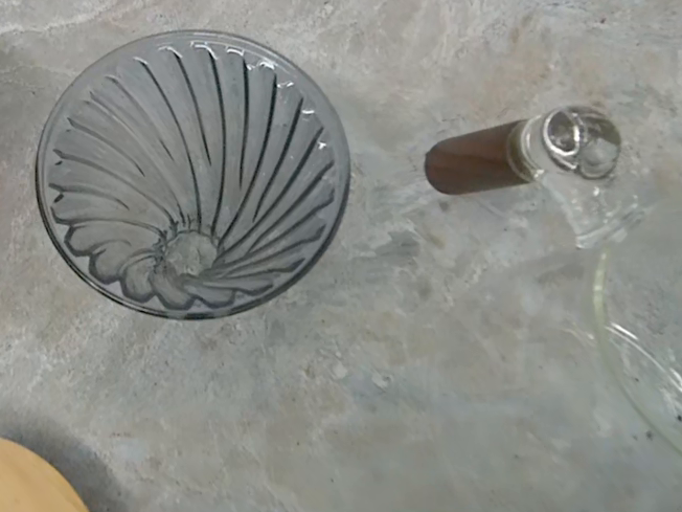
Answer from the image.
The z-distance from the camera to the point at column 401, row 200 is 35 cm.
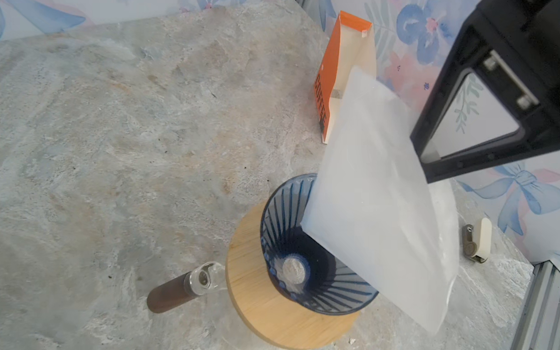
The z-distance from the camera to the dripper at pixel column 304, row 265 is 27 cm.
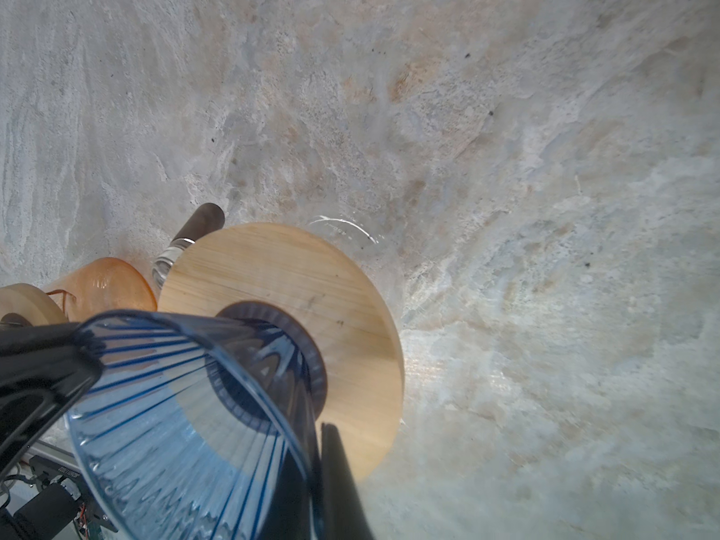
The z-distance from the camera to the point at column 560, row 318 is 22 cm.
